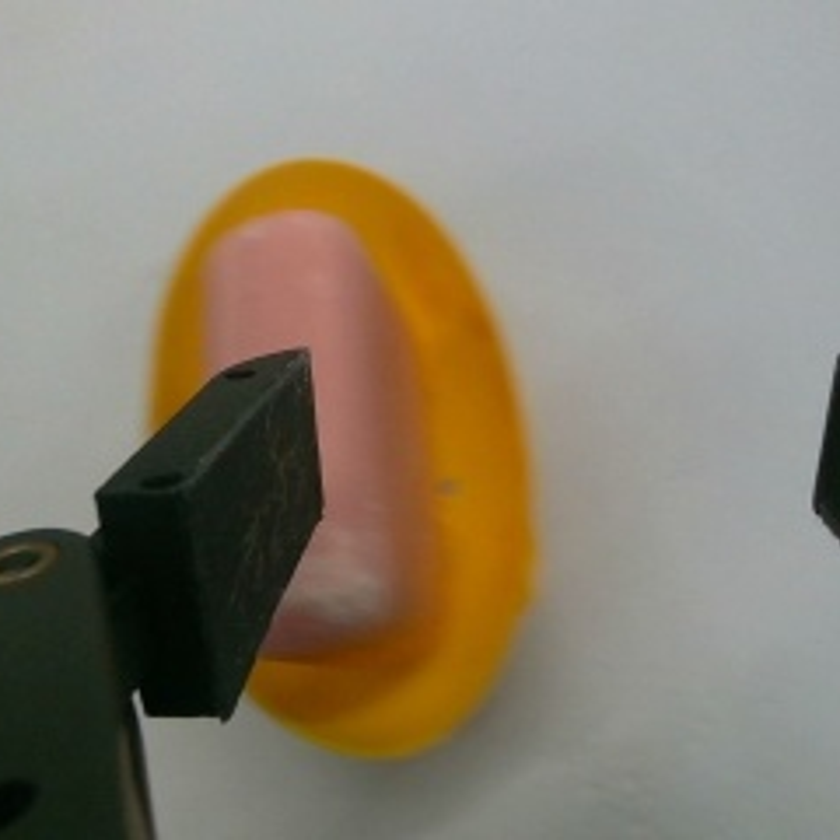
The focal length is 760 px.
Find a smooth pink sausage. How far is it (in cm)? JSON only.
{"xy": [295, 295], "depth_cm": 15.7}
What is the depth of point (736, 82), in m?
0.259
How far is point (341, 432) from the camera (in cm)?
14.4
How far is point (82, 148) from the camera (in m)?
0.245
